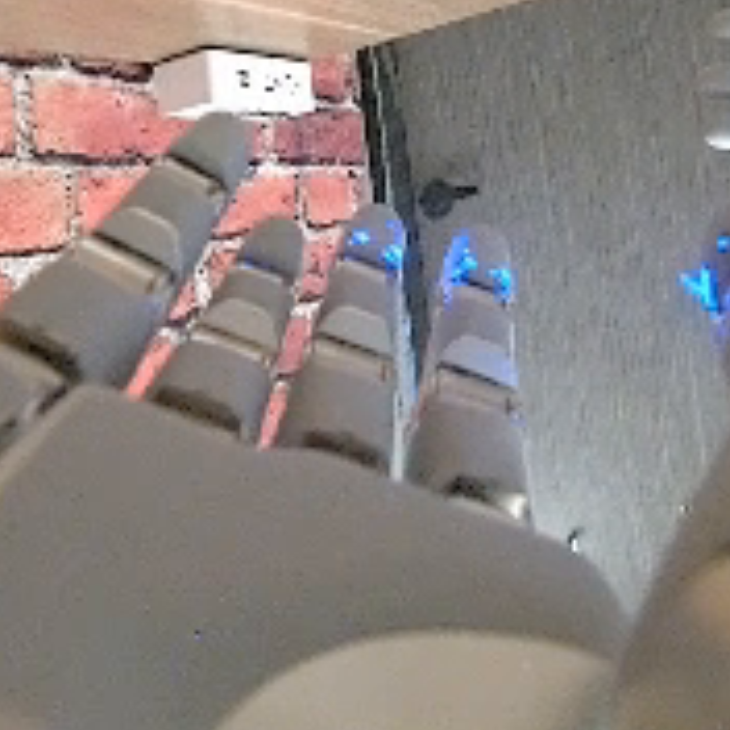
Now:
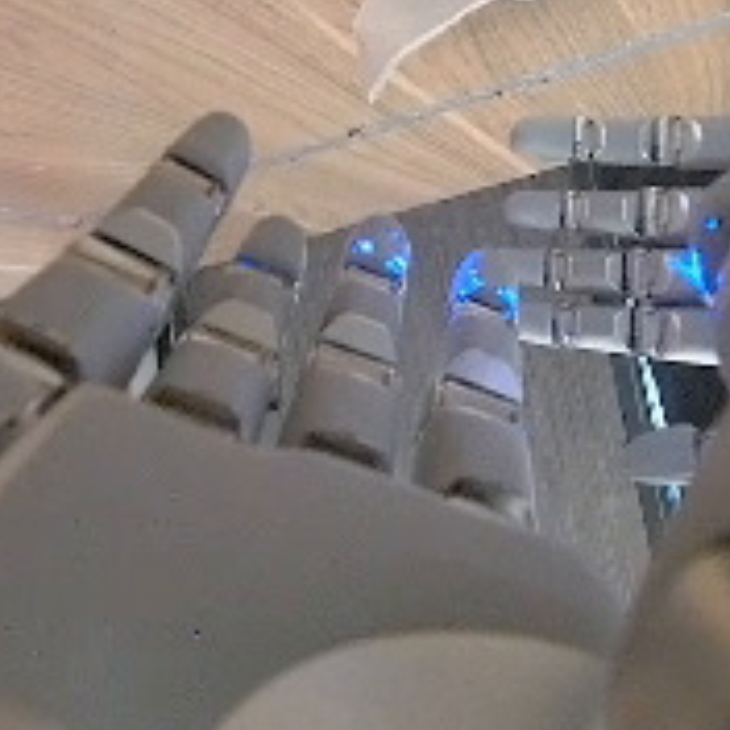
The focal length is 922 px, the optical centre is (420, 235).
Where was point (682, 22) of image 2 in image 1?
out of view
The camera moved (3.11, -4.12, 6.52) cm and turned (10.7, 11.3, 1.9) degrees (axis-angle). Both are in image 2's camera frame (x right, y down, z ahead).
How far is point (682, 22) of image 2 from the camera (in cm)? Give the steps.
Match in image 1: out of view, so can't triangulate
Depth ≈ 43.3 cm
